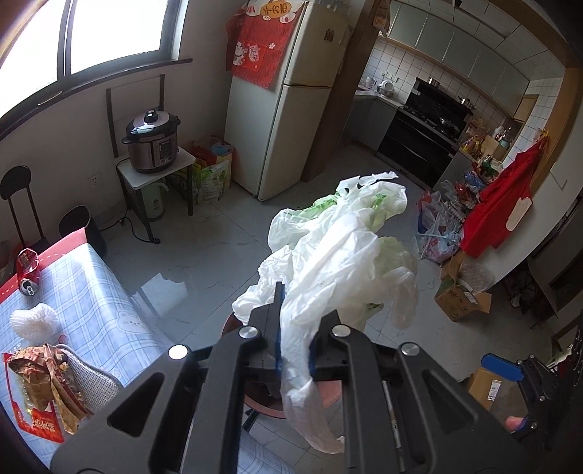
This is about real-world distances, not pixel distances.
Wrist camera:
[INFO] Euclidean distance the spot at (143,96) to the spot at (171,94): 0.2m
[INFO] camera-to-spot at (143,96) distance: 0.9m
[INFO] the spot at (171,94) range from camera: 1.0m
